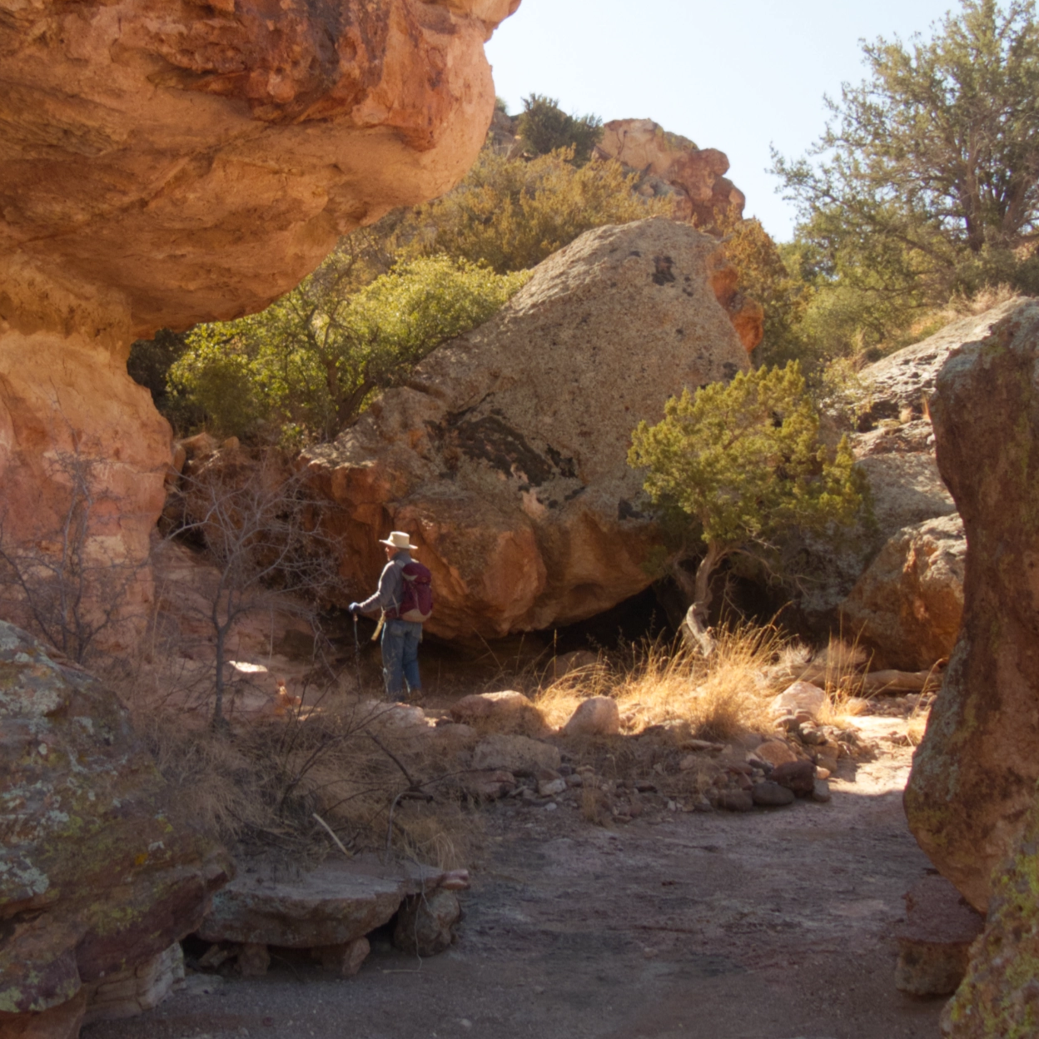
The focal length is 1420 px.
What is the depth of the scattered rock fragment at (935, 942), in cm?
416.0
